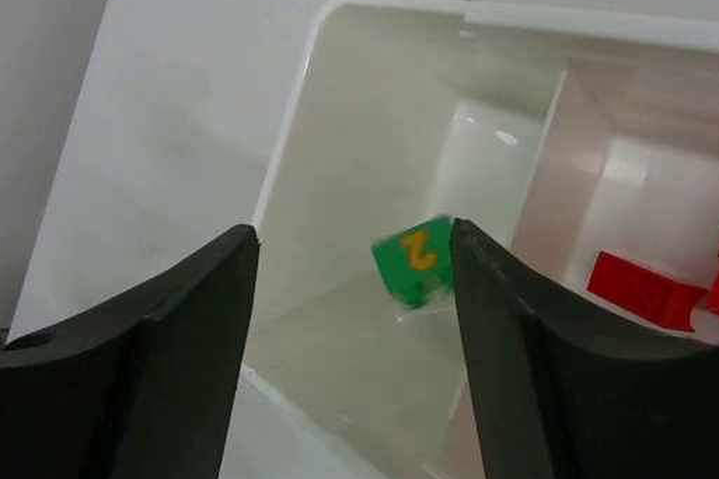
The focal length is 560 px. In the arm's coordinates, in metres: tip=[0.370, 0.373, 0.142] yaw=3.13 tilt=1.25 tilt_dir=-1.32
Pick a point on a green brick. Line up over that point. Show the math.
Green brick: at (412, 257)
Where the gripper would land: (523, 265)
Gap right in the image ≈ -0.034 m
Gap up in the image ≈ 0.004 m
Image right, in the arm's axes = (cos(yaw), sin(yaw)) = (cos(3.13), sin(3.13)) = (-1.000, 0.012)
Image up, in the arm's axes = (-sin(yaw), cos(yaw)) = (-0.012, -1.000)
Move = gap right * image right + gap up * image up = -0.034 * (-1.000, 0.012) + 0.004 * (-0.012, -1.000) = (0.034, -0.004) m
New position = tip + move = (0.370, 0.373) + (0.034, -0.004) = (0.404, 0.369) m
Length of the move = sqrt(0.034^2 + (-0.004)^2) = 0.034 m
Lined up before moving (within 0.02 m)? 0.034 >= 0.02, so no
